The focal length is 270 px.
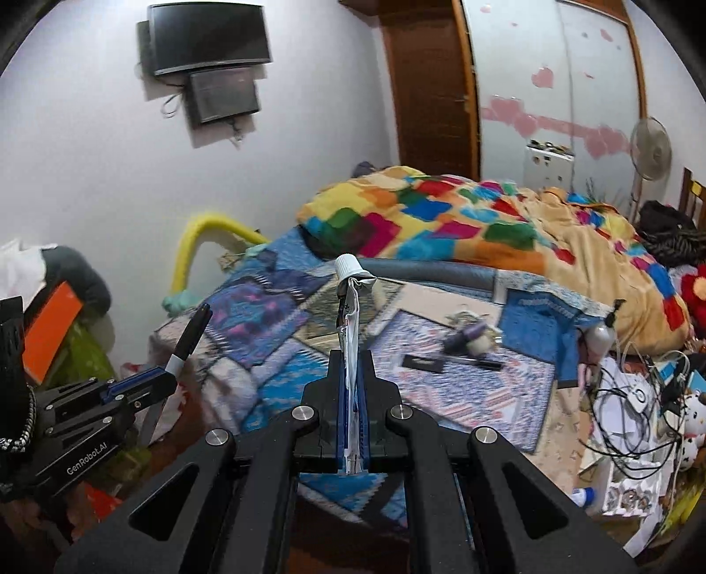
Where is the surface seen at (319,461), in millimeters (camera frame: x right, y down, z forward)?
(-7, 48, 67)

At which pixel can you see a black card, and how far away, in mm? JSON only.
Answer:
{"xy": [422, 364], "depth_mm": 419}

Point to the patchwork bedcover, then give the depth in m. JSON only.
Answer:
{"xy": [265, 318], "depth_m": 0.546}

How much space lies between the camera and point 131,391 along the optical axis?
13.1 cm

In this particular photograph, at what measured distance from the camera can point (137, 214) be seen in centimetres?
87.7

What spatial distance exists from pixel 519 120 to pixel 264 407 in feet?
7.422

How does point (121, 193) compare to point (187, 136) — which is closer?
point (121, 193)

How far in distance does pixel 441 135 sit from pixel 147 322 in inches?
113.20

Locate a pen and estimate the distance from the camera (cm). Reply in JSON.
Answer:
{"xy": [479, 363], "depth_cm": 39.5}

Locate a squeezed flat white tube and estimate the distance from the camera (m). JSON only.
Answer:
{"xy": [349, 318], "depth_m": 0.123}

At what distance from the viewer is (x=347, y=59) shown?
170.1cm

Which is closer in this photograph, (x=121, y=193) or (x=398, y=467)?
(x=398, y=467)

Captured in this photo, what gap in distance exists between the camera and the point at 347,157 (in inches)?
82.03

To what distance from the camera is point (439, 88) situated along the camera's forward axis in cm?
200.0

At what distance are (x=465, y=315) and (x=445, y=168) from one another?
258.3 centimetres

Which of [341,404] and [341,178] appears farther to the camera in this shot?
[341,178]

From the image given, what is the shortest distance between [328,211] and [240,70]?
98.0 cm

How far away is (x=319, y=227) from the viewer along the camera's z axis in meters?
0.875

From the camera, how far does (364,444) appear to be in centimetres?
7.2

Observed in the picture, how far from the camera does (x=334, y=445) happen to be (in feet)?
0.230

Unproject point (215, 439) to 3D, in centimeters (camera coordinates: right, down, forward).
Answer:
(-3.7, 4.2, 6.3)
